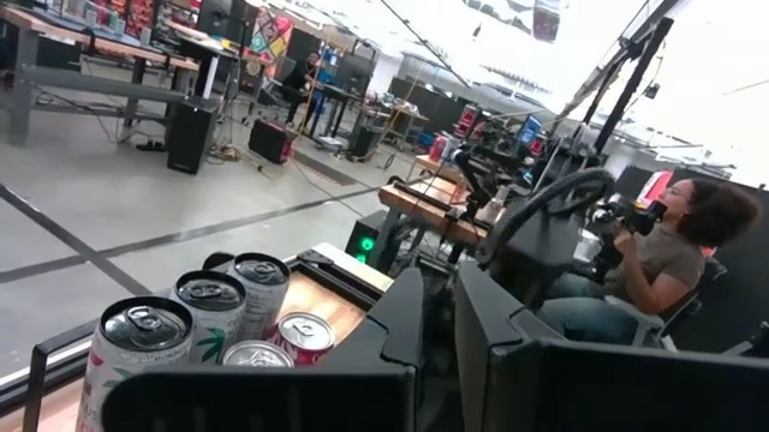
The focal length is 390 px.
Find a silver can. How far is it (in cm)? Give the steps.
Pixel: (252, 353)
Opposite edges: (226, 354), (286, 354)
Size in pixels = 286 - 226 = 60 px
Physical size ≈ 4.7 cm
Depth = focal length * physical size / size in pixels = 390 * 4.7 / 60 = 30.6 cm
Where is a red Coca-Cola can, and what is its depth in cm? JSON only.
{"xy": [300, 334], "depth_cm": 35.4}
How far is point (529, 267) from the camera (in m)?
0.303
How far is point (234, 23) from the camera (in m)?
4.021
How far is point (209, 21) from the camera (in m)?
3.883
